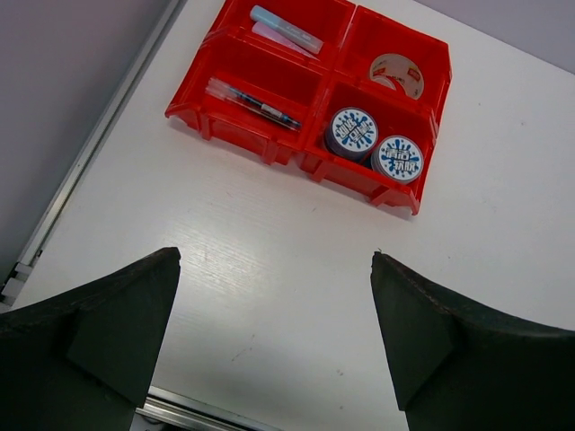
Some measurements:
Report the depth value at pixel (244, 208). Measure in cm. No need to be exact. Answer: 47
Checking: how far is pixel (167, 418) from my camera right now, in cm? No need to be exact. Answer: 39
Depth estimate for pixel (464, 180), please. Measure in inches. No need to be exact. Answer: 21
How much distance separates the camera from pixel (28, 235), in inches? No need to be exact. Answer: 17
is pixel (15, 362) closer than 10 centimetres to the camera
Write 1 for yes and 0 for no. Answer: 1
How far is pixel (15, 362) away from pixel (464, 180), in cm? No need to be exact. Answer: 58
